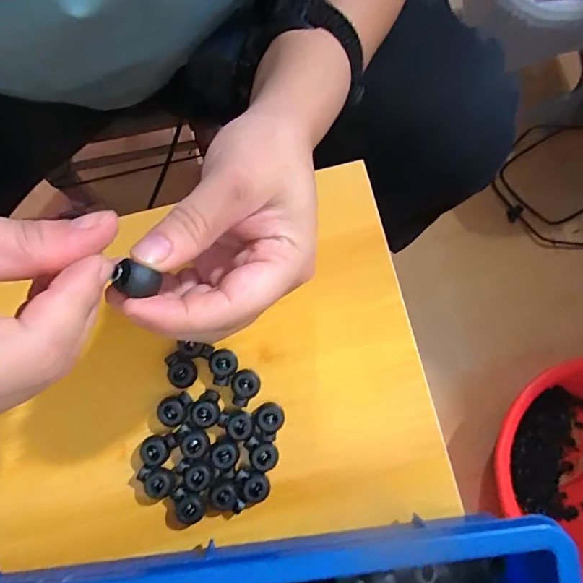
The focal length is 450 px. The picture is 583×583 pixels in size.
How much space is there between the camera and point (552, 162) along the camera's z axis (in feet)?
3.003

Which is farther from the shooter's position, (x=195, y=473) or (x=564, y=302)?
(x=564, y=302)

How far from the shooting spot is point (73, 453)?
10.66 inches

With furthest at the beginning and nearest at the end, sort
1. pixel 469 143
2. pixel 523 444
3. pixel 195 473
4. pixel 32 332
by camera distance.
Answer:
1. pixel 523 444
2. pixel 469 143
3. pixel 195 473
4. pixel 32 332

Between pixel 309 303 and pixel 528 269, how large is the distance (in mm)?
739

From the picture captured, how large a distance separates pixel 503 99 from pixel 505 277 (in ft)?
1.988

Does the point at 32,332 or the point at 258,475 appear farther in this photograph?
the point at 258,475

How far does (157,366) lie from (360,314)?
133 mm

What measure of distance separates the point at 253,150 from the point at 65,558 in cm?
25.8

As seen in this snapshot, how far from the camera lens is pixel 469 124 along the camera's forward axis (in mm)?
382

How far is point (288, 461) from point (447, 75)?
1.127 feet

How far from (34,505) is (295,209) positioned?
236 millimetres

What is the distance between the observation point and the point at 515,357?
86.9 cm

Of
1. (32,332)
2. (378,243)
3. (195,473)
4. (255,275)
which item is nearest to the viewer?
(32,332)

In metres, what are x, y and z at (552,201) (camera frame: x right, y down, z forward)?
(0.525, -0.181, 0.916)

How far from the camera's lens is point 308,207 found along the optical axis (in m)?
0.193

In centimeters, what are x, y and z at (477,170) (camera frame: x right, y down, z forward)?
(15.6, -10.2, 38.1)

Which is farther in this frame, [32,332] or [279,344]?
[279,344]

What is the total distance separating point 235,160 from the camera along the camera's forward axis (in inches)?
7.15

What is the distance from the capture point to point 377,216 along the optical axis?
0.985 feet

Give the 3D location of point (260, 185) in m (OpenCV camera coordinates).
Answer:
(-0.013, -0.043, 0.182)

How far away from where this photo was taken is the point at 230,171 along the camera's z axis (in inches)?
7.01

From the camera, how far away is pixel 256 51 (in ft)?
0.918
